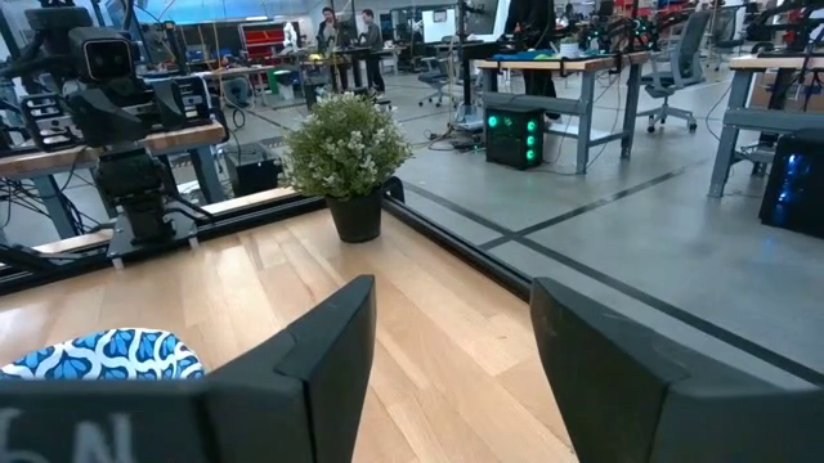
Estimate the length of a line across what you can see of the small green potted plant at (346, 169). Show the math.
Real size ≈ 14.7 cm
Edges: (320, 196), (395, 123)
Size in pixels = √((395 − 320)² + (196 − 123)²) = 105 px
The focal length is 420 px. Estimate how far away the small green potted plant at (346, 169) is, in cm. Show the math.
Depth = focal length × real size / size in pixels = 420 × 14.7 / 105 = 58.8 cm
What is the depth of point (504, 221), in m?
2.802
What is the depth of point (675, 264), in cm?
212.2
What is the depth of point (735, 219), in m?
2.507
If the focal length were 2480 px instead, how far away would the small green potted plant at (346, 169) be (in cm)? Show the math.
Depth = focal length × real size / size in pixels = 2480 × 14.7 / 105 = 347.2 cm
